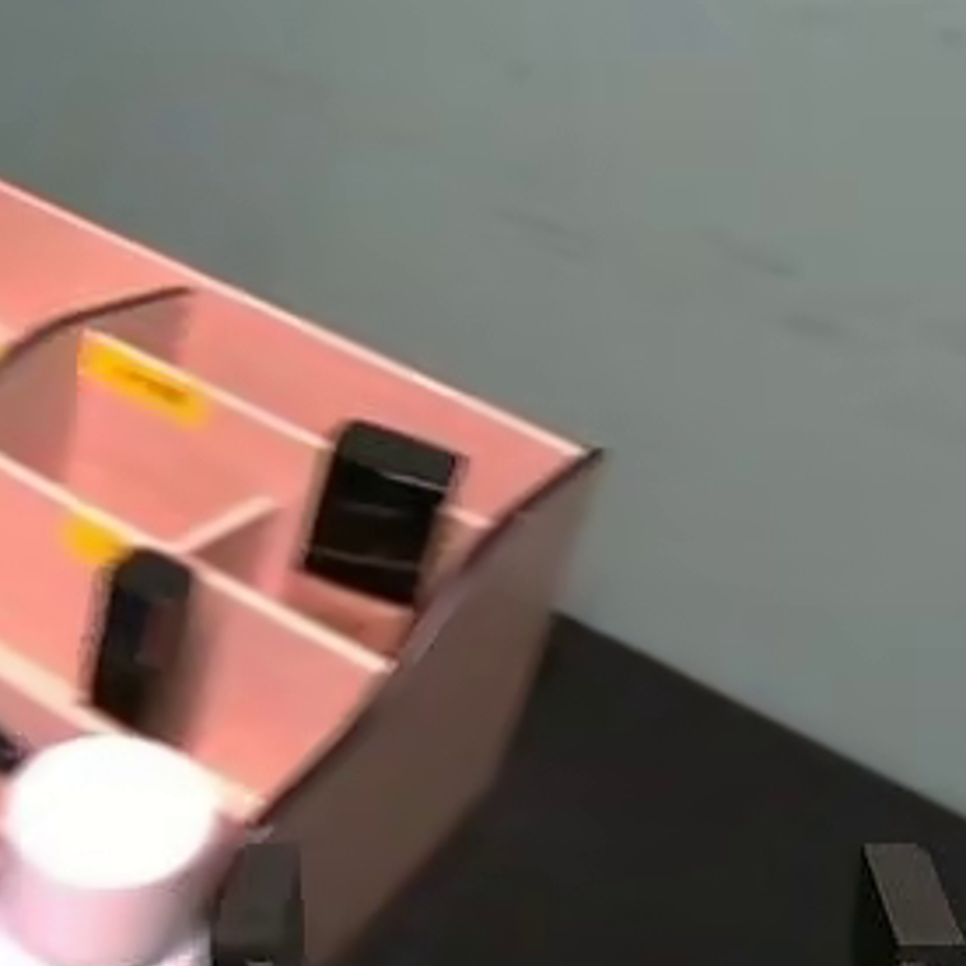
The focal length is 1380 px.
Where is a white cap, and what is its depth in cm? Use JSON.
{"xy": [110, 817], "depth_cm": 23.9}
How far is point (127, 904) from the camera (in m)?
0.231
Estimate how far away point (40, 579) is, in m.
0.409
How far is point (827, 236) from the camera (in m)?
0.545
